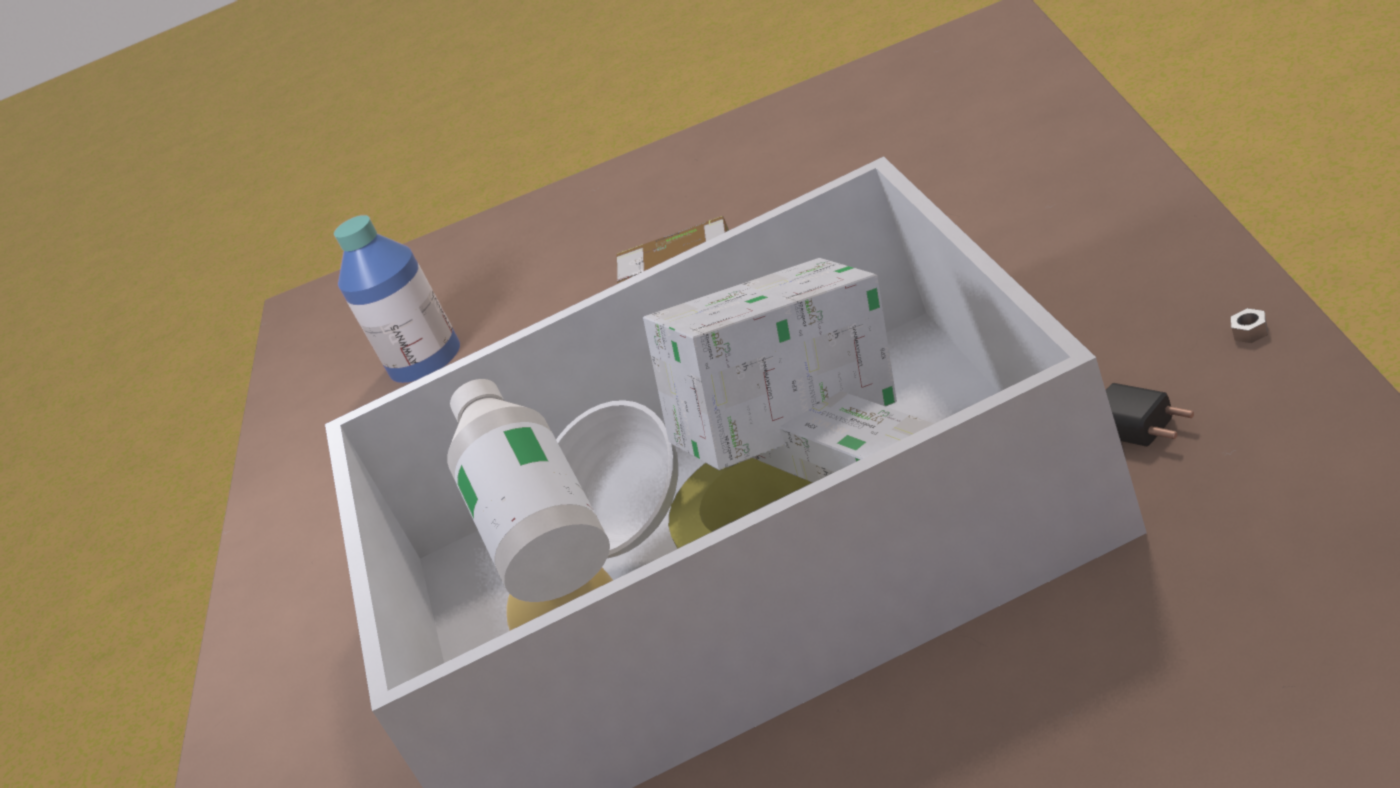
**Of the bowl near [623, 469] and the bottle near [393, 303], is the latter farther from the camera?
Options: Yes | No**
Yes

**How do the spot at [30, 736] and the spot at [485, 359] compare, which is closer to the camera?
Options: the spot at [30, 736] | the spot at [485, 359]**
the spot at [485, 359]

**Depth of the box near [767, 357] from the viewer?
Options: 54 inches | 37 inches**
37 inches

**how far away is the spot at [183, 251] from the camera in this shot
Options: 151 inches | 235 inches | 569 inches | 366 inches**
151 inches

